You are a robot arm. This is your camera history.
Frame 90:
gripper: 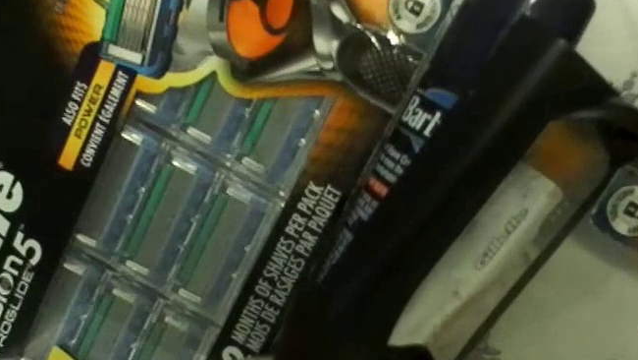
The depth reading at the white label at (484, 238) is 184 millimeters.
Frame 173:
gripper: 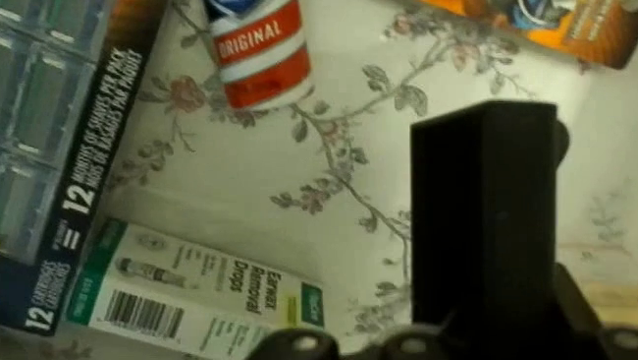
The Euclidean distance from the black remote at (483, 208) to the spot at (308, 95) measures 160 millimeters.
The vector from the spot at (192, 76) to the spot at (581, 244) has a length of 194 millimeters.
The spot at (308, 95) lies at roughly 284 millimeters from the camera.
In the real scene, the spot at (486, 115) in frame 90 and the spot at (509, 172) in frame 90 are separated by 16 millimeters, point to point.
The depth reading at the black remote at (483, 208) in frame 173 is 133 millimeters.
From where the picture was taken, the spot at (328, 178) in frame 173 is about 326 millimeters away.
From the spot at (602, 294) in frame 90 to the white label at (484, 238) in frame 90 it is 60 millimeters.
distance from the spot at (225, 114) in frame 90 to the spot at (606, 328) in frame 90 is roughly 135 millimeters
